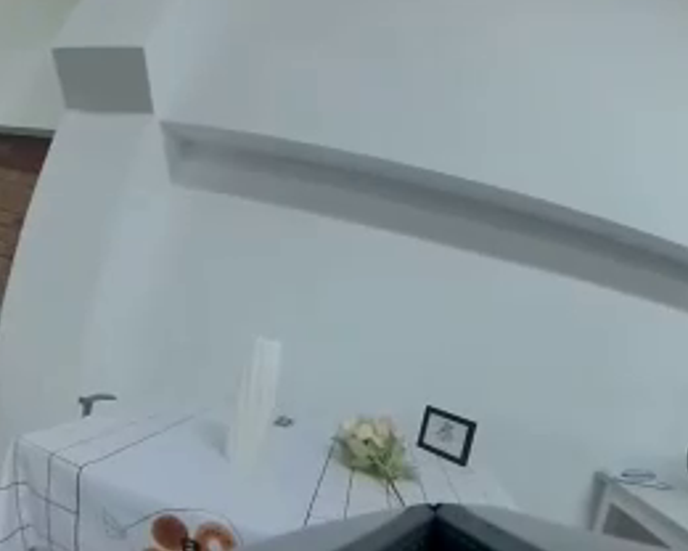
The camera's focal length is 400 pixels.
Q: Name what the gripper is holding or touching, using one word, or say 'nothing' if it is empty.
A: Nothing
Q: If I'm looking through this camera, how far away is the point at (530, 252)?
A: Around 113.3 cm
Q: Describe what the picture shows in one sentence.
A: A tilted view of a pale wall with a long recess above a table covered in a white cloth with dark lines, on which stand pale flowers, a black-framed picture and a tall white object.
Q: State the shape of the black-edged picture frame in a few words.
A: Rectangular, with straight sides
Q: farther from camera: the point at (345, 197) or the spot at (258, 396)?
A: The point at (345, 197)
